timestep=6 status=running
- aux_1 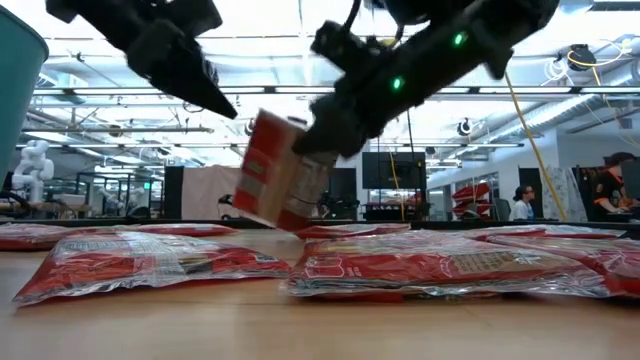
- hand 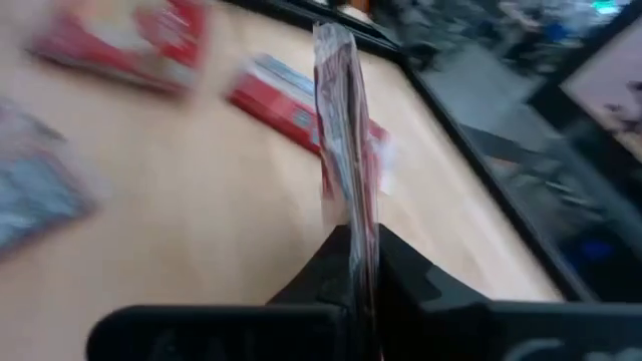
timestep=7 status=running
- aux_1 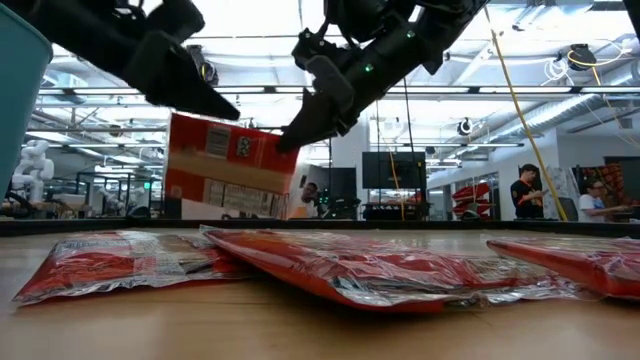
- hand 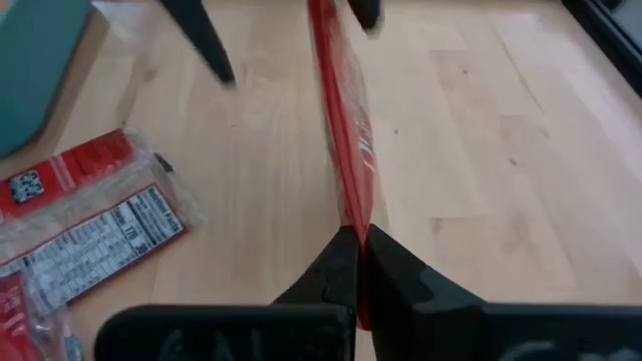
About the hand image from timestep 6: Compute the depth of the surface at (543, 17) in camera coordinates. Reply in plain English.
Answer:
Around 134 inches.
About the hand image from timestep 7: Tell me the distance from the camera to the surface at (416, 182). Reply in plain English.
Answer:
Estimated at 10 inches.
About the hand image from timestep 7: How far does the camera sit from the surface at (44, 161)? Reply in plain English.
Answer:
Roughly 9 inches from the viewpoint.
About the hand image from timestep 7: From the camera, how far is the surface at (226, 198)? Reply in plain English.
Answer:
9 inches or so.
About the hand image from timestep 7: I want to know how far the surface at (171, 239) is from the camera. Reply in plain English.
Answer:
Somewhere near 8 inches.
